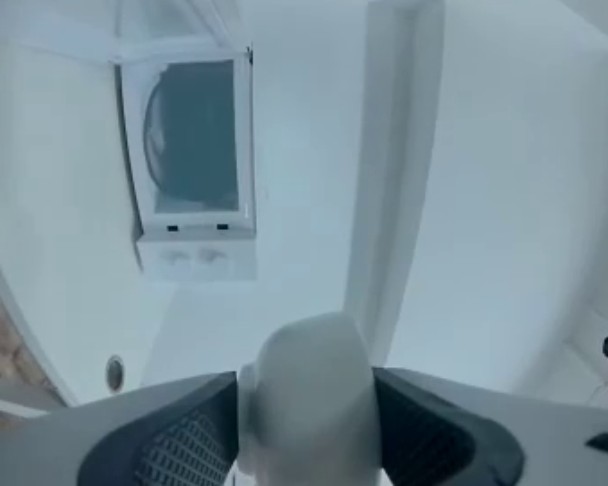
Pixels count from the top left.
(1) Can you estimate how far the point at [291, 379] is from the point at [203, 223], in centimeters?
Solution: 46.5 cm
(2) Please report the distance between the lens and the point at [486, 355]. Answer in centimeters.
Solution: 116.3 cm
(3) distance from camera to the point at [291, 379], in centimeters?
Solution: 9.8 cm
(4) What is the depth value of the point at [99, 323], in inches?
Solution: 13.8 in
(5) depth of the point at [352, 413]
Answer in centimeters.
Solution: 9.6 cm
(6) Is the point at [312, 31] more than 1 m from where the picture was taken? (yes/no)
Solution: No
